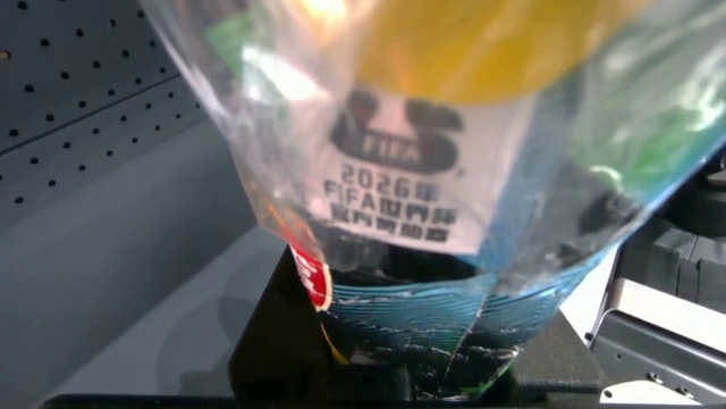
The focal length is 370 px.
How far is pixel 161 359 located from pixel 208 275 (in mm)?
63

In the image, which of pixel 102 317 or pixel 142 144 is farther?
pixel 142 144

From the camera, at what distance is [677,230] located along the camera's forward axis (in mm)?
501

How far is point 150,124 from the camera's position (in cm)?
35.2

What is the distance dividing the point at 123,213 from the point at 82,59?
122mm

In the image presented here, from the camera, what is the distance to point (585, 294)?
498 millimetres

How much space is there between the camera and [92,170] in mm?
323

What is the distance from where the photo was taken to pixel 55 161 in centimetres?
29.6

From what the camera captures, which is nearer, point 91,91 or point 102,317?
point 102,317

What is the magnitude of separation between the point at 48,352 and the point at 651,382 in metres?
0.53

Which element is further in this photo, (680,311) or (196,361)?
(680,311)

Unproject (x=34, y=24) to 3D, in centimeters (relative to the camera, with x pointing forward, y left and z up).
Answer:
(25.2, 22.5, 12.6)

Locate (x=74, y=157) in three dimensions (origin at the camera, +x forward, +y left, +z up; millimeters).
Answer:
(307, 242, 43)

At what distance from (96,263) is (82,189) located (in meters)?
0.09

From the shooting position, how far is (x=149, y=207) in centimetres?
30.9

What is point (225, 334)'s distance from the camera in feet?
0.80

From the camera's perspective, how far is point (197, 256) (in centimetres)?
28.1
